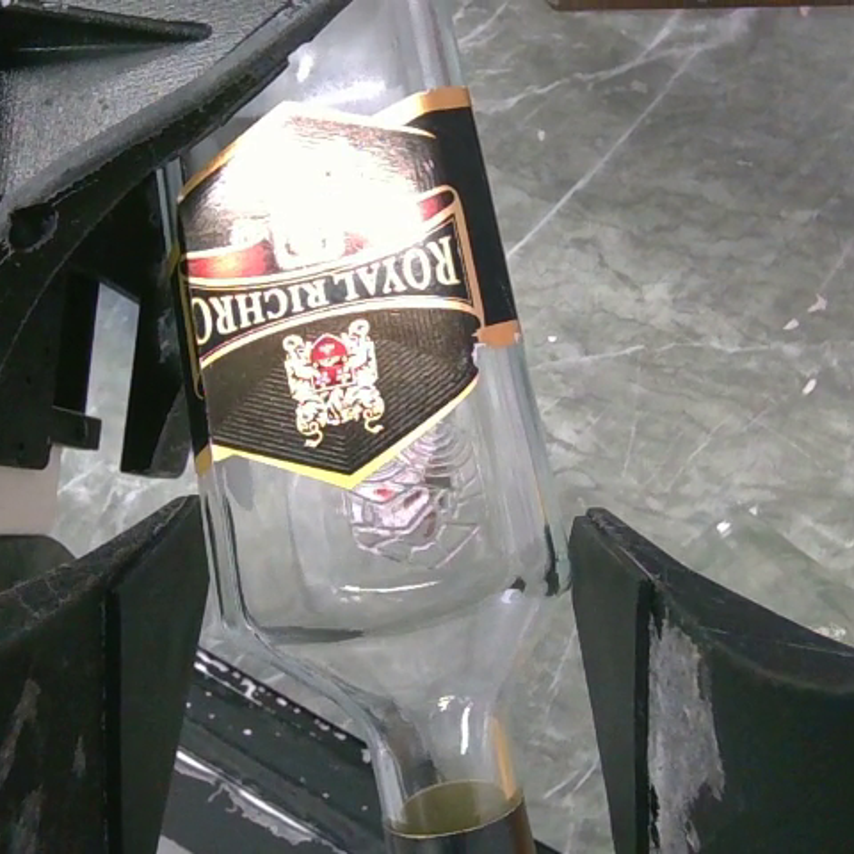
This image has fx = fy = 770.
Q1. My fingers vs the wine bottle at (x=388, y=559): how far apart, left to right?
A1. left 0.1 centimetres

